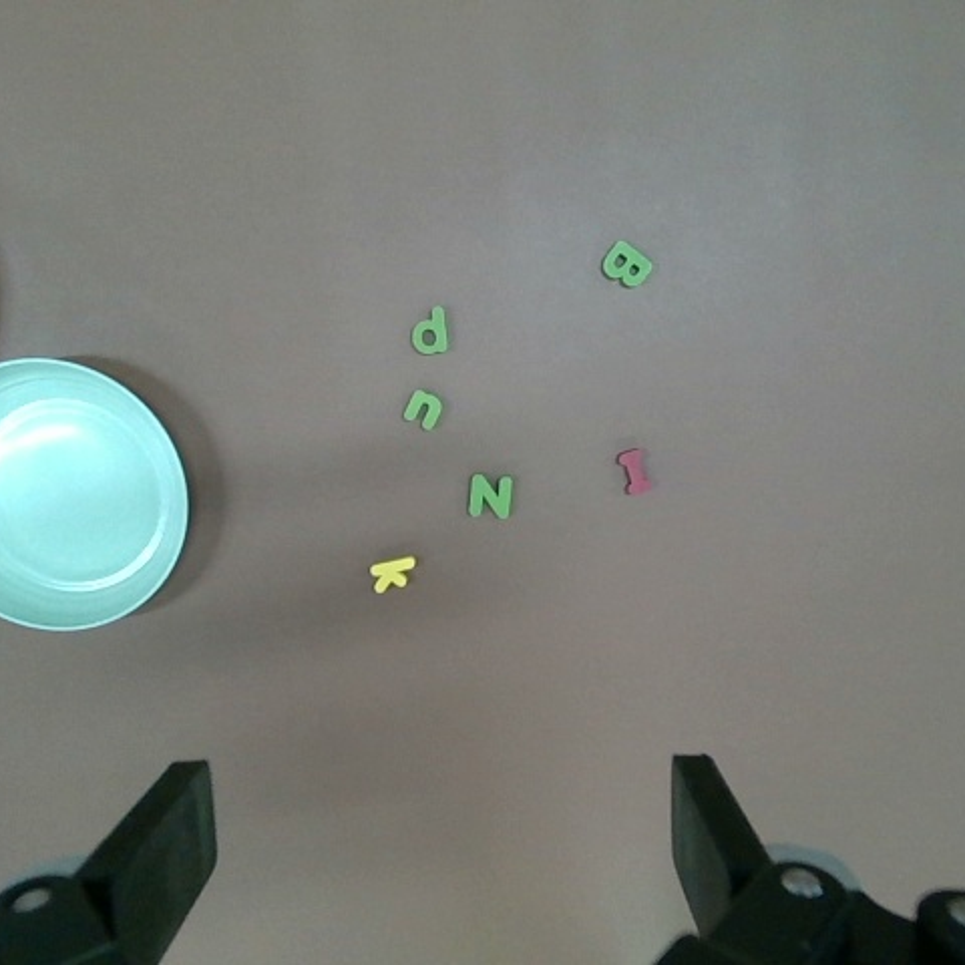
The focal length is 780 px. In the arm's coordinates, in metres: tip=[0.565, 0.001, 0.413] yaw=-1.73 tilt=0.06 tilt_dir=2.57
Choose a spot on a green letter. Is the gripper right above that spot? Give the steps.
Green letter: at (483, 497)
Spot straight below the gripper: (487, 472)
Gap right in the image ~ -0.003 m
Gap up in the image ~ -0.019 m
Image right, in the arm's axes = (cos(yaw), sin(yaw)) = (cos(-1.73), sin(-1.73)) = (-0.159, -0.987)
Image up, in the arm's axes = (-sin(yaw), cos(yaw)) = (0.987, -0.159)
Move = gap right * image right + gap up * image up = -0.003 * (-0.159, -0.987) + (-0.019) * (0.987, -0.159) = (-0.018, 0.006) m
Target = tip + move = (0.565, 0.001) + (-0.018, 0.006) = (0.547, 0.007) m
Distance to move = sqrt((-0.018)**2 + 0.006**2) = 0.019 m
Lined up (within 0.02 m)? 0.019 < 0.02, so yes
